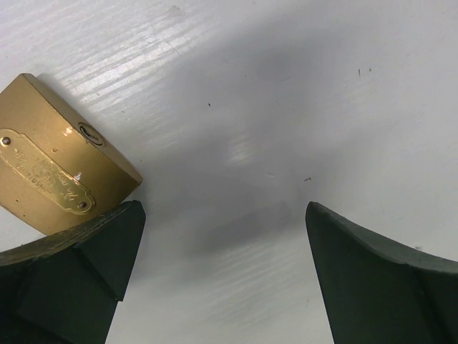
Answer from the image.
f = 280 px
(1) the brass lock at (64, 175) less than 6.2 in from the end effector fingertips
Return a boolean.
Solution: True
